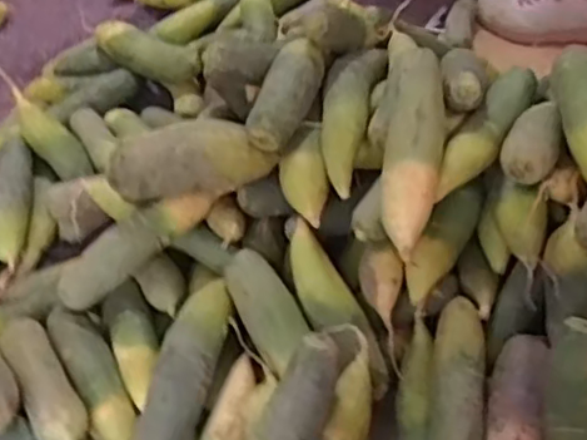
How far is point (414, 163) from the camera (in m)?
0.761
